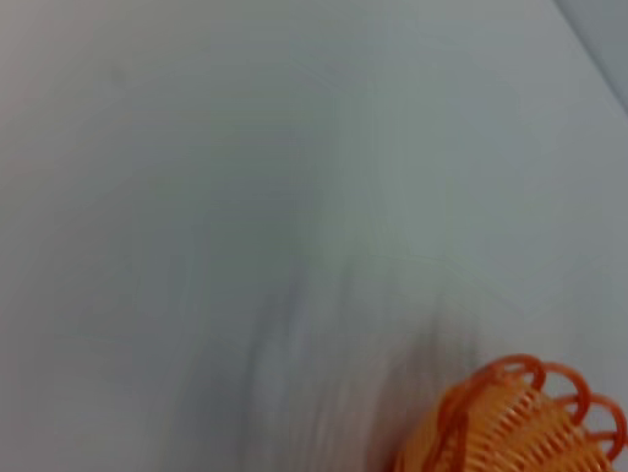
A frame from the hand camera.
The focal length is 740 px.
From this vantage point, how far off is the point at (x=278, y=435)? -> 19.8 cm
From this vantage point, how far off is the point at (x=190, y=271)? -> 18.3 cm
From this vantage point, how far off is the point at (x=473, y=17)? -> 33.6 cm
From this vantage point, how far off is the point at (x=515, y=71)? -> 36.3 cm
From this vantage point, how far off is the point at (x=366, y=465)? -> 22.6 cm
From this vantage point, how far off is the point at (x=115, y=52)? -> 17.6 cm
